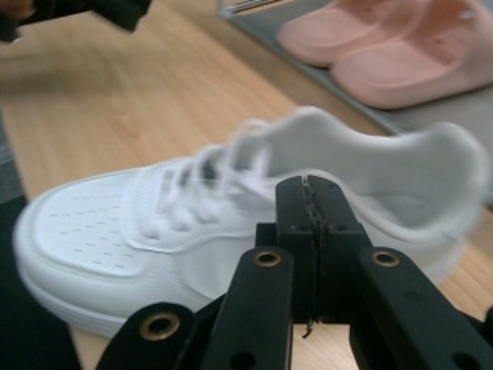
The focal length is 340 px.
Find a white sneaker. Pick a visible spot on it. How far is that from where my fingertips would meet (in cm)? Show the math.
Where the fingertips would meet: pixel (302, 210), depth: about 11.2 cm
White sneaker: pixel (133, 238), depth: about 17.4 cm
Forward = object depth - fingertip depth = 17.4 - 11.2 = 6.2 cm
Right of the fingertips: about -8.3 cm
Down from the fingertips: about 1.9 cm
Distance = sqrt(forward^2 + right^2 + down^2) = sqrt(6.2^2 + (-8.3)^2 + 1.9^2) = 10.5 cm
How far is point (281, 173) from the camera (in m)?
0.203
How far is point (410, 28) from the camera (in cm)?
38.6
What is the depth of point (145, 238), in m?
0.172
